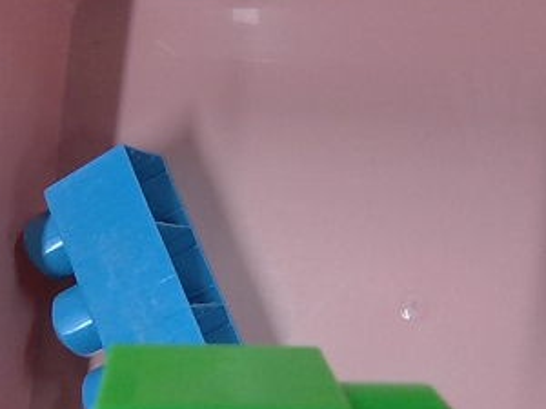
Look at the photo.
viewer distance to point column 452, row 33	11.8 inches
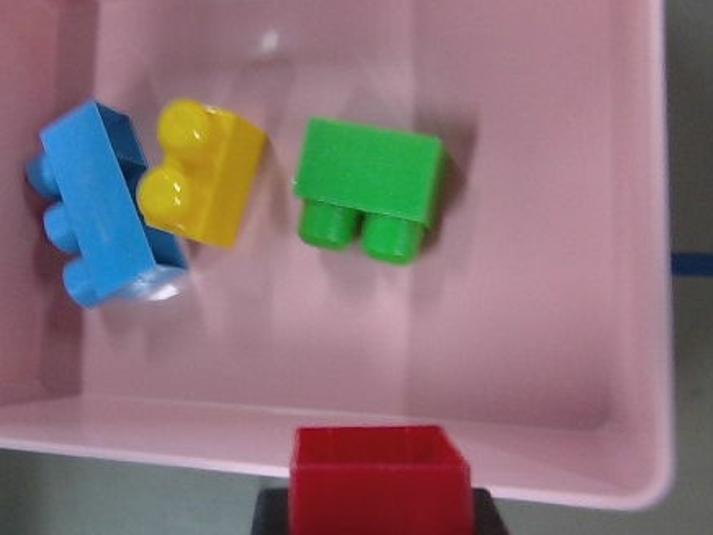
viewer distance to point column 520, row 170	14.3 inches
